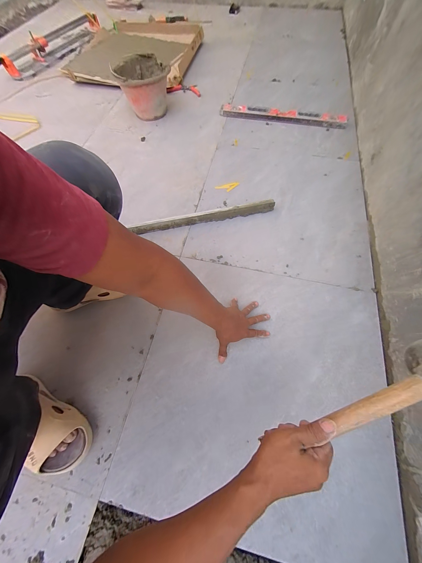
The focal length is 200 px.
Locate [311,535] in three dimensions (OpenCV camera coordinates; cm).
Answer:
(19.2, 48.6, 38.3)

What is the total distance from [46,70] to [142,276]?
160.5 cm

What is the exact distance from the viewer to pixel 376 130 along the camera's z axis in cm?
77.7

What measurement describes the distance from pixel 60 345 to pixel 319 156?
1153 millimetres

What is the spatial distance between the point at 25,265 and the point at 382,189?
3.033ft

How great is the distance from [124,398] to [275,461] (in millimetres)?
380

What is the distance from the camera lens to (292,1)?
5.523 feet

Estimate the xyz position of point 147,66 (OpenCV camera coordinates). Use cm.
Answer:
(-27.4, -92.6, 86.2)

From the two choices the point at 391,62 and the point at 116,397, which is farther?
the point at 391,62

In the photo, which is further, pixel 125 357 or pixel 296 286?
pixel 296 286

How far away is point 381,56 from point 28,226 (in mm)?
1457

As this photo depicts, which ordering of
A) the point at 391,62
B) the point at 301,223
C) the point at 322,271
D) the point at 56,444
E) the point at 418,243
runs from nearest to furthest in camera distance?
the point at 56,444 < the point at 418,243 < the point at 322,271 < the point at 301,223 < the point at 391,62

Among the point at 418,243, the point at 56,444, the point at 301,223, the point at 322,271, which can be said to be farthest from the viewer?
the point at 301,223

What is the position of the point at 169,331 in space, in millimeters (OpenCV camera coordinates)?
(-113, 137, 547)

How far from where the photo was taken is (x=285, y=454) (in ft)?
0.831

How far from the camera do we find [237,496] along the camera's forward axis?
238 mm

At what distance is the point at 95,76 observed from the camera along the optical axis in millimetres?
1015

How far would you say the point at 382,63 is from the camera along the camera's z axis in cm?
84.7

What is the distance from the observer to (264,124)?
938 mm

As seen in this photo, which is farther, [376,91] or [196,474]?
[376,91]

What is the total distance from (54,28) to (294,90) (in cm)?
155.3

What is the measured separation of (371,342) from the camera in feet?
1.727

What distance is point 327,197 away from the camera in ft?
2.475
